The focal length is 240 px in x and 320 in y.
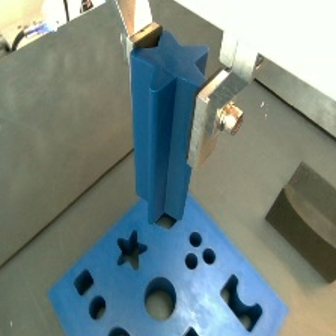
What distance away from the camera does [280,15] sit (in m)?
0.07

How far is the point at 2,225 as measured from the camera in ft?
1.18

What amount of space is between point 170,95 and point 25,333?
365 mm

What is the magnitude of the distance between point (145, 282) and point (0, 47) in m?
0.67

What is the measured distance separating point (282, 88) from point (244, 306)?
16.49 inches

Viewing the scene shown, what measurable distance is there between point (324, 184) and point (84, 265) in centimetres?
39.8

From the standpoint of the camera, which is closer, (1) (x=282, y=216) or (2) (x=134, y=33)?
(2) (x=134, y=33)

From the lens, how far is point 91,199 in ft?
1.43

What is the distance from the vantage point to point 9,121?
351 millimetres

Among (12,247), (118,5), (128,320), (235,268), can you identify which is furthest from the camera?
(12,247)

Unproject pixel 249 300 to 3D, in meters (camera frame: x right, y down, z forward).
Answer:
(0.109, 0.134, 0.320)

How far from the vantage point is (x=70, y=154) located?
41.4 centimetres

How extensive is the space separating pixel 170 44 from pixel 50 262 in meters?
0.36

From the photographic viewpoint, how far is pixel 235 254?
349 millimetres

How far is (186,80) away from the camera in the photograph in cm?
11.6

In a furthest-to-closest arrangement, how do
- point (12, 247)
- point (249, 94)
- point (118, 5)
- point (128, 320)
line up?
point (249, 94) > point (12, 247) > point (128, 320) > point (118, 5)

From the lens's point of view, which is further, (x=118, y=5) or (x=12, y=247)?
(x=12, y=247)

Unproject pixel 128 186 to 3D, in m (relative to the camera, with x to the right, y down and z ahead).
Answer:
(-0.076, 0.026, 0.453)

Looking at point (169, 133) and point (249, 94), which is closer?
point (169, 133)

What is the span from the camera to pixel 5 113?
1.131 ft

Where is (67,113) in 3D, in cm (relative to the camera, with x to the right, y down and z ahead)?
(-17.7, -7.1, 40.4)

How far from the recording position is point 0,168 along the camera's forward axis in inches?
13.76

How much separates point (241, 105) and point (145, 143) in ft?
1.53
